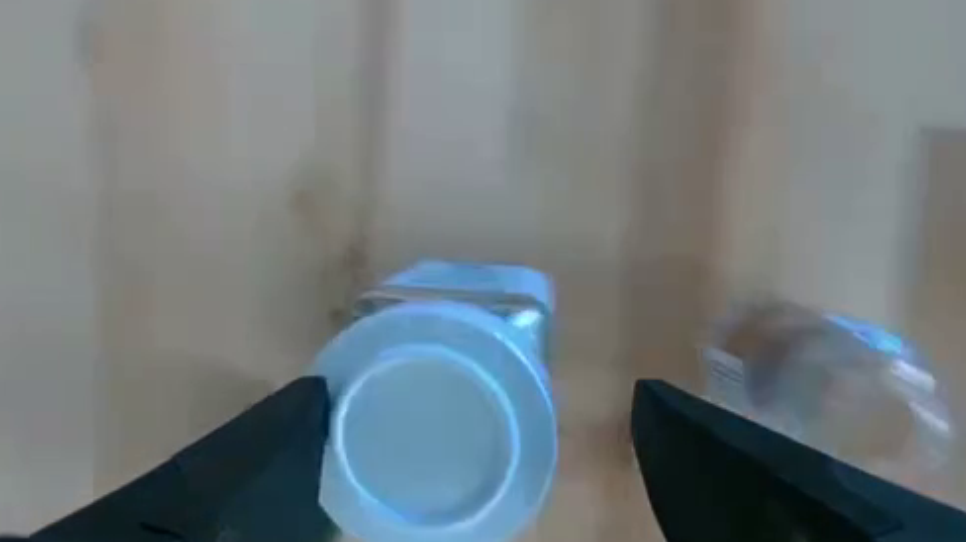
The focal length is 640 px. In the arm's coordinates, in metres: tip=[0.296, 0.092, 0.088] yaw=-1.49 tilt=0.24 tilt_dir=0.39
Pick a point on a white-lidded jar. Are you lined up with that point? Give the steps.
White-lidded jar: pixel (440, 432)
Spot straight below the gripper: (483, 403)
Error right in the picture ≈ -0.007 m
Error up in the picture ≈ -0.002 m
Picture right, in the arm's axes = (cos(yaw), sin(yaw)) = (cos(-1.49), sin(-1.49)) = (0.081, -0.997)
Picture up, in the arm's axes = (-sin(yaw), cos(yaw)) = (0.997, 0.081)
Move = error right · picture right + error up · picture up = -0.007 · (0.081, -0.997) + (-0.002) · (0.997, 0.081) = (-0.003, 0.007) m
New position = tip + move = (0.296, 0.092) + (-0.003, 0.007) = (0.293, 0.099) m
Distance to move = √((-0.003)² + 0.007²) = 0.008 m
Lined up (within 0.02 m)? 0.008 < 0.02, so yes
